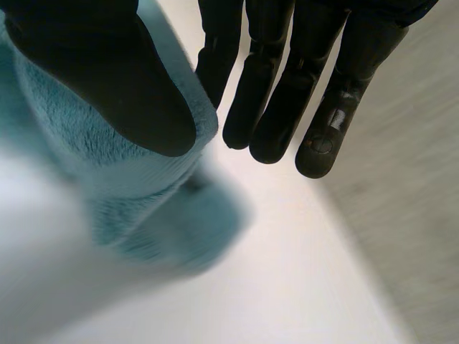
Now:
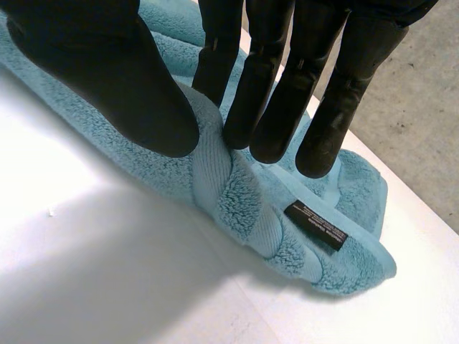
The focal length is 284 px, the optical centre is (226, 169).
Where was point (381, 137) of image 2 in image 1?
[335, 194]
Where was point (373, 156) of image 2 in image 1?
[323, 212]
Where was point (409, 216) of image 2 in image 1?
[338, 283]
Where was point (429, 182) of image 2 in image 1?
[369, 251]
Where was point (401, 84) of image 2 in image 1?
[365, 148]
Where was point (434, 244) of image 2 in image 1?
[355, 318]
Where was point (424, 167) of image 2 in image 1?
[369, 235]
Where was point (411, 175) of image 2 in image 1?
[354, 240]
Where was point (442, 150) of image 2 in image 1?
[388, 224]
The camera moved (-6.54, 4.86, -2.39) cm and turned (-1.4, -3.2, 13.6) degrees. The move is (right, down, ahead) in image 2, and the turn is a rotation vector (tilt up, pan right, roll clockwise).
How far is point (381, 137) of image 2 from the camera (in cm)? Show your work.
Match in image 1: (335, 194)
Lens distortion: small
Without the rotation = (335, 194) rotated by (1.4, 3.2, -13.6) degrees = (355, 159)
Parallax in x = 355 - 381 = -26 px
Pixels from centre = 355 - 226 = 129 px
Depth = (focal length * move right - pixels from centre * move ahead) / parallax = (284 * (-6.54) - 129 * (-2.39)) / (-26) = (-1857.36 - (-308.31)) / (-26) = -1549.05 / (-26) = 59.6 cm
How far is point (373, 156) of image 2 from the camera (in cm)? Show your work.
Match in image 1: (323, 212)
Lens distortion: small
Without the rotation = (323, 212) rotated by (1.4, 3.2, -13.6) degrees = (347, 180)
Parallax in x = 347 - 373 = -26 px
Pixels from centre = 347 - 226 = 121 px
Depth = (focal length * move right - pixels from centre * move ahead) / parallax = (284 * (-6.54) - 121 * (-2.39)) / (-26) = (-1857.36 - (-289.19)) / (-26) = -1568.17 / (-26) = 60.3 cm
